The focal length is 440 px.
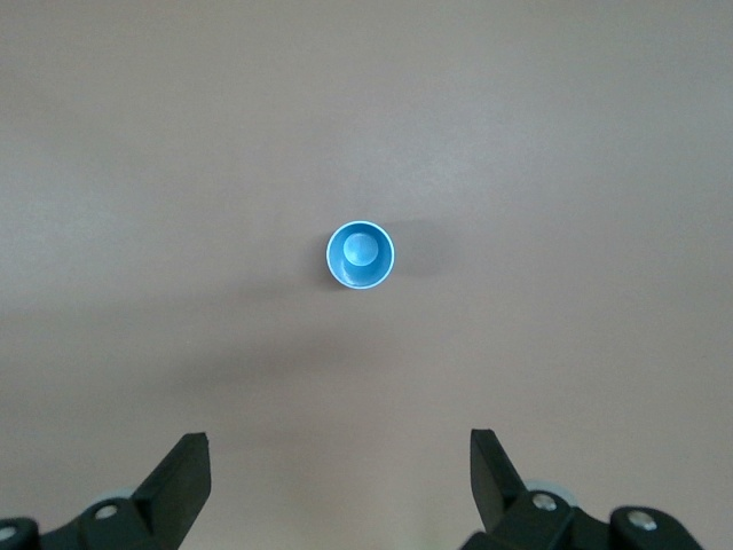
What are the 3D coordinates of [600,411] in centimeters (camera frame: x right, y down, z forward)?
(33.6, 19.7, 64.0)

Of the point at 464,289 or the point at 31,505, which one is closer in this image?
the point at 464,289

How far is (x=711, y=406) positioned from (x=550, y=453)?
242 mm

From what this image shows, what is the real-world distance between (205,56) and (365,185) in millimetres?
269

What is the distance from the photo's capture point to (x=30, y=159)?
0.599 meters

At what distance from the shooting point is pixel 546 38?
57.0 centimetres

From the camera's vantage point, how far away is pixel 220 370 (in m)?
0.638

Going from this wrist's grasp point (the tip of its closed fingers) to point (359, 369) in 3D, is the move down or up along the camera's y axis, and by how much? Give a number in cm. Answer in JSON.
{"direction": "down", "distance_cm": 7.3}

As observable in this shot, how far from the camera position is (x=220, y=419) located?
25.49 inches

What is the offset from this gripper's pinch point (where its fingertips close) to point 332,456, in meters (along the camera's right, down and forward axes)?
(-0.043, 0.206, 0.490)

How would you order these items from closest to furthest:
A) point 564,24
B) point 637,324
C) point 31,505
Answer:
point 564,24 → point 637,324 → point 31,505

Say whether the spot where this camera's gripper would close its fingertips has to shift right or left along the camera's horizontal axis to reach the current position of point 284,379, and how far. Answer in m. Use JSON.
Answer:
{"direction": "left", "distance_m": 0.112}

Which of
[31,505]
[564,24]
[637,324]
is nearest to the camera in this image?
[564,24]

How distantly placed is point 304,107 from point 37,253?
42.7cm

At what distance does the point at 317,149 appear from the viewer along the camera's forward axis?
595 millimetres

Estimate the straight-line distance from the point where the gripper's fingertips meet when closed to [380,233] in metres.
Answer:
0.407

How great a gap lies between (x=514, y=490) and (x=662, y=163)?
24.85 inches

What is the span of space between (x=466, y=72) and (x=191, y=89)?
1.193 ft

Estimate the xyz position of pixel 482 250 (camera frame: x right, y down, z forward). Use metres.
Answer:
(0.156, -0.036, 0.611)

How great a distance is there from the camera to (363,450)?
0.652 m

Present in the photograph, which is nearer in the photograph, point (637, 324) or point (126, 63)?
point (126, 63)

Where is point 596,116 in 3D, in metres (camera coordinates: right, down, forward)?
(0.301, -0.213, 0.583)

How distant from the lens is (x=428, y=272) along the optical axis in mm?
617

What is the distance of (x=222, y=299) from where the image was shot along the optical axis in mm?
624

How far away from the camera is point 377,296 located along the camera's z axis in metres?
0.622

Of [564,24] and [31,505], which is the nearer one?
[564,24]

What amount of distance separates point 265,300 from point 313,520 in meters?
0.344
